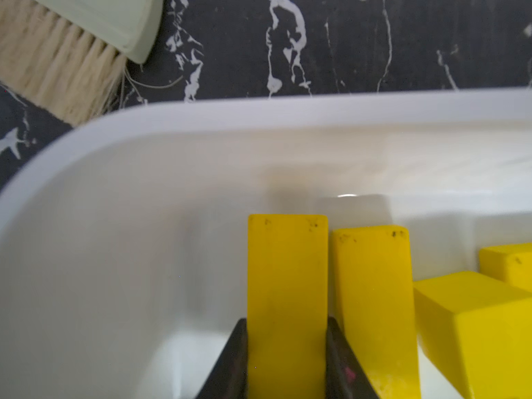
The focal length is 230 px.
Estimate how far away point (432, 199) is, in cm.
10.2
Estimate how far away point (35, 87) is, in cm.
10.5
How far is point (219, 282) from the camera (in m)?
0.107
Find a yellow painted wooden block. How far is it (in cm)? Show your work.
Pixel: (288, 239)
Edge pixels: (247, 313), (327, 314)
Apparent size = √((327 − 247)² + (314 − 313)²) = 80 px
True size ≈ 2.8 cm
Depth = focal length × true size / apparent size = 230 × 2.8 / 80 = 8.1 cm
